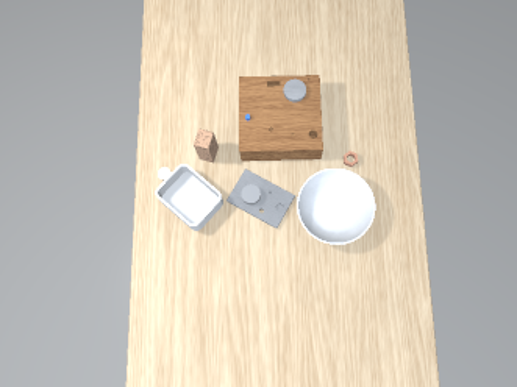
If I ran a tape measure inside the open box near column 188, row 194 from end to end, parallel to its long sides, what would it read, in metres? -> 0.094
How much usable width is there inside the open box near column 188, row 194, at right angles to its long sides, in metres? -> 0.073
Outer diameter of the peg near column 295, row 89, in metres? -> 0.042
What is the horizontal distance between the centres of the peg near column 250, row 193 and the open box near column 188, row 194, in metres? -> 0.113
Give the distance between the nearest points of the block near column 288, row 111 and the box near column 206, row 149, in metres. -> 0.044
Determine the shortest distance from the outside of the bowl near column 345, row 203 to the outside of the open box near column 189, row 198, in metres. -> 0.138
